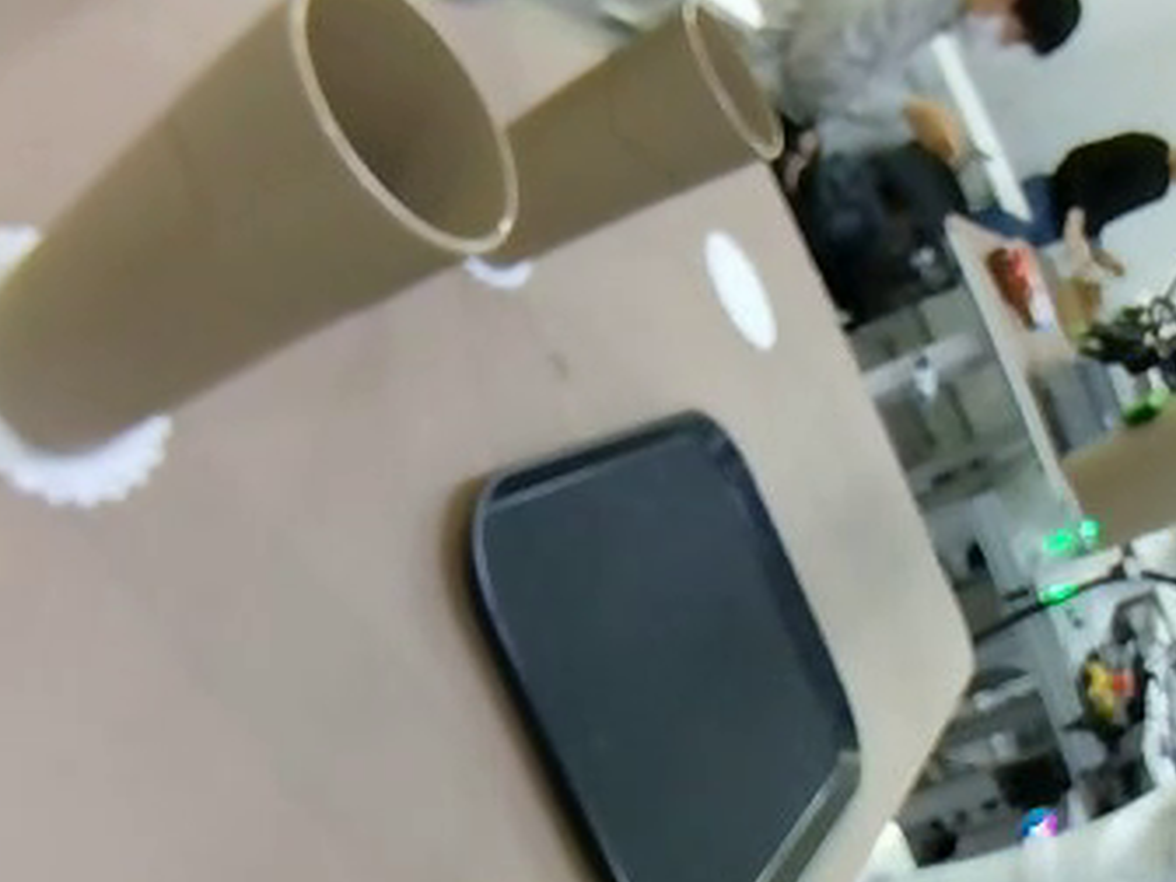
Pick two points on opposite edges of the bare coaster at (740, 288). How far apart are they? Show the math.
Real size ≈ 10.2 cm
Edge pixels: (710, 231), (768, 347)
Size in the image = √((768 - 710)² + (347 - 231)²) = 130 px
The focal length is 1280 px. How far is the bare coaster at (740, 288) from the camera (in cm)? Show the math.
Distance = focal length · real size / size in the image = 1280 · 10.2 / 130 = 100.4 cm
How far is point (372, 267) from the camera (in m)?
0.297
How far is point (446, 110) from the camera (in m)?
0.337
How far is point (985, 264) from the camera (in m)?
2.411
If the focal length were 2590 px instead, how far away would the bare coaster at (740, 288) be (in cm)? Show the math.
Distance = focal length · real size / size in the image = 2590 · 10.2 / 130 = 203.2 cm
